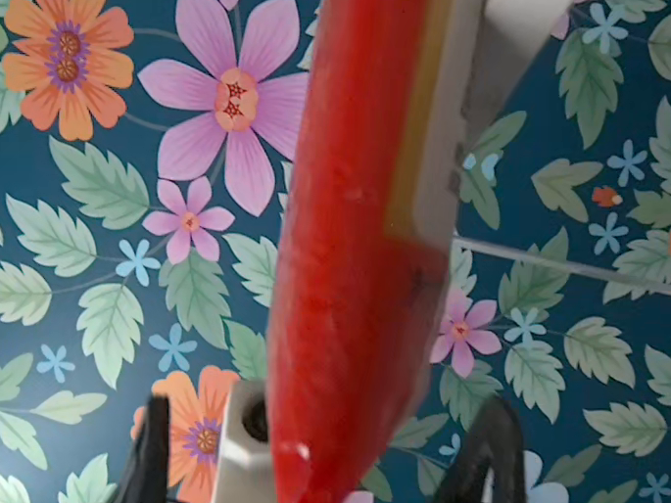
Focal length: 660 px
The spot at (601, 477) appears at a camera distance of 529 mm.
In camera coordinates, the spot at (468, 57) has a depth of 97 mm.
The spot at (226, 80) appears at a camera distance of 498 mm.
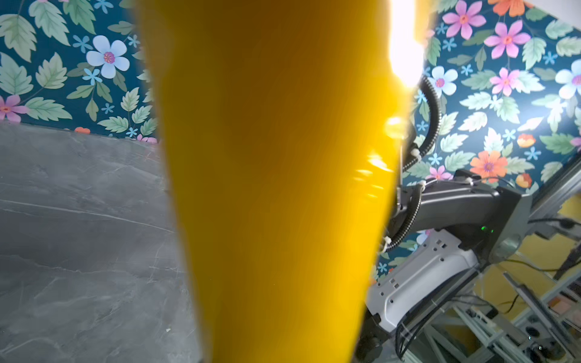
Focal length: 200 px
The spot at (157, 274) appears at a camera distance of 340 mm.
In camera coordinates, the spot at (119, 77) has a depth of 521 mm.
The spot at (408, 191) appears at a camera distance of 280 mm.
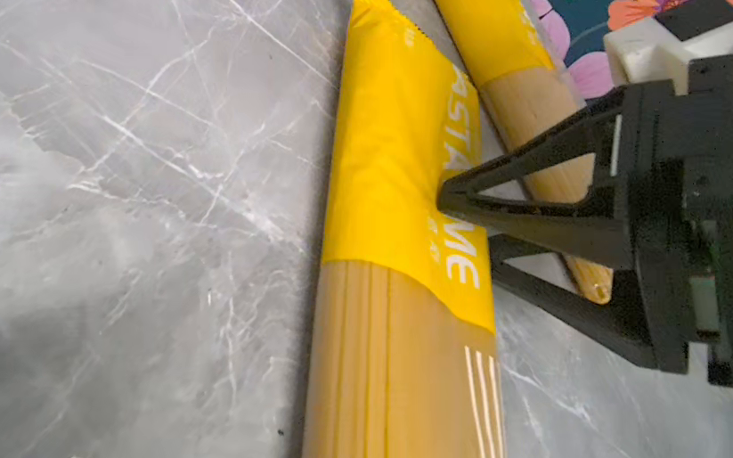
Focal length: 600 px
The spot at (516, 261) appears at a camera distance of 314 mm.
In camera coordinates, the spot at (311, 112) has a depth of 267 mm.
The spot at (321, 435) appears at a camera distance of 189 mm.
